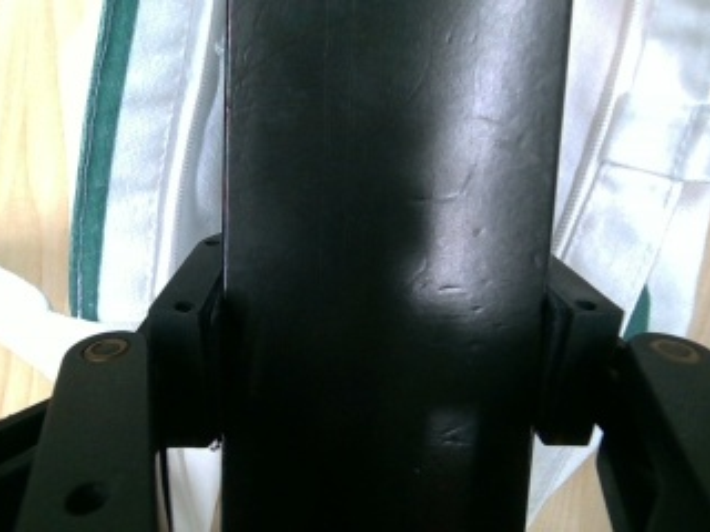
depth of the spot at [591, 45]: 171 millimetres
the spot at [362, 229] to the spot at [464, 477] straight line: 44 millimetres
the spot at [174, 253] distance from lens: 162 millimetres
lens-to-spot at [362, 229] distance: 77 millimetres
